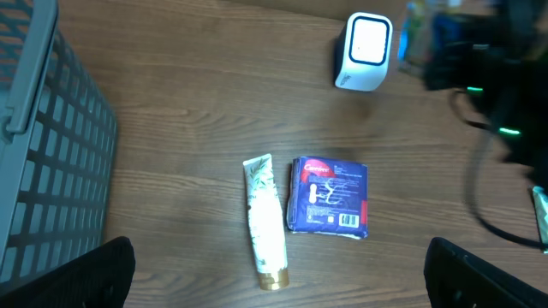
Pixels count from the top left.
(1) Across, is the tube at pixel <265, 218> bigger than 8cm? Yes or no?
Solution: No.
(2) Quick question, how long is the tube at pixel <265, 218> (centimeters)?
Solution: Approx. 20.9cm.
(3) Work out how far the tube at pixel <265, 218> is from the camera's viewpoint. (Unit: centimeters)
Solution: Approx. 43.9cm.
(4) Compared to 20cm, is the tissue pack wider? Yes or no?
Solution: No.
